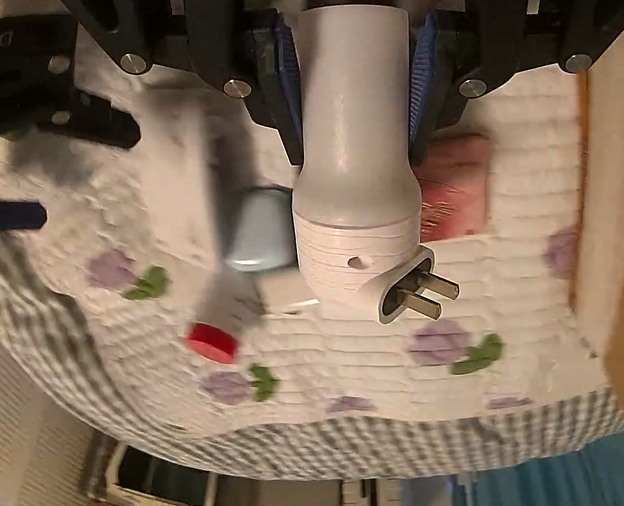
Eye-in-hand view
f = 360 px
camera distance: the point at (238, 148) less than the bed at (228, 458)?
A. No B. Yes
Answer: B. Yes
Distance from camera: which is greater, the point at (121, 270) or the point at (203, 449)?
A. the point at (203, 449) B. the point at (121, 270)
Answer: A. the point at (203, 449)
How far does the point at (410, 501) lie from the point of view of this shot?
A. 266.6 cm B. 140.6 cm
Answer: B. 140.6 cm
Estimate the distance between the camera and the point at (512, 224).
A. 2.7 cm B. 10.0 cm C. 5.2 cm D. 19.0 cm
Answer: D. 19.0 cm
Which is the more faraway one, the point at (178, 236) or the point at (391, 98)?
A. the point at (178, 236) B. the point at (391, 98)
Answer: A. the point at (178, 236)
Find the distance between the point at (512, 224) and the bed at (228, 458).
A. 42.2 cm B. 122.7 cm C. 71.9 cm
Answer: A. 42.2 cm
